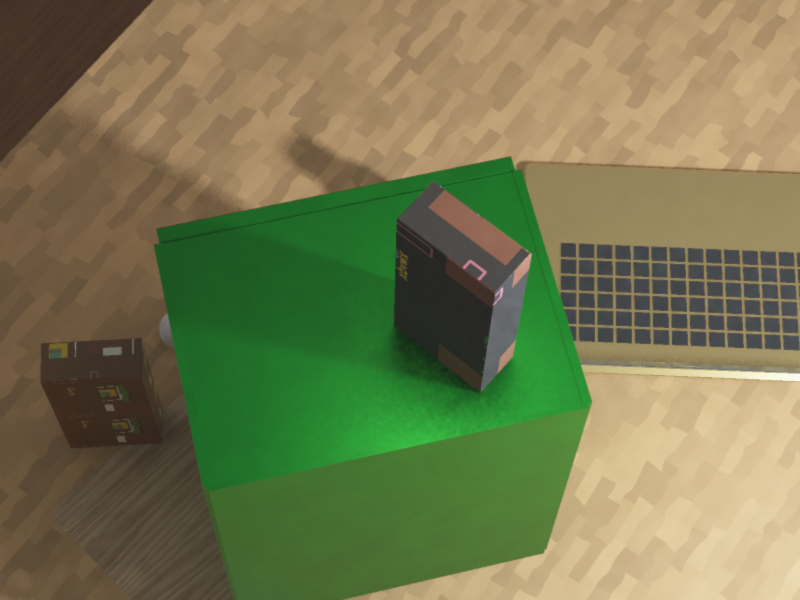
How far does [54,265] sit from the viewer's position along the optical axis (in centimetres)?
184.4

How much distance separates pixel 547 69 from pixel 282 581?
2.225 ft

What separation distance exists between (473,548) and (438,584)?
0.269 feet

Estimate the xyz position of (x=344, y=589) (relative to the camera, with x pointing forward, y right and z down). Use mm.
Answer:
(1667, -52, 273)

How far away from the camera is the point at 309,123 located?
6.296 ft

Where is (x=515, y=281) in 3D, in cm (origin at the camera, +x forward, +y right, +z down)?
(122.4, 8.0, -1.3)

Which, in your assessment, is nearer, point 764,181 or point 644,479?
point 644,479

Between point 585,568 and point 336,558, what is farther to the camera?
point 585,568

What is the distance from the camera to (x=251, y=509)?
1391 millimetres

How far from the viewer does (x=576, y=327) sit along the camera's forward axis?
5.935 feet

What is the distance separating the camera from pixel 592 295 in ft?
5.98

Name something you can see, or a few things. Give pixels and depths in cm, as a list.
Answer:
- box (102, 392): 163.0 cm

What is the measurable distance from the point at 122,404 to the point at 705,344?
0.59 metres

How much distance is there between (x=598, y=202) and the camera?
1.87 meters

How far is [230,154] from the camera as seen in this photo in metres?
1.90

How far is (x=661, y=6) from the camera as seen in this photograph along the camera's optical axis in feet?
6.53

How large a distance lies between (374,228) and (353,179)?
474 millimetres

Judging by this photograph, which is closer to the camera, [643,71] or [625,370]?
[625,370]
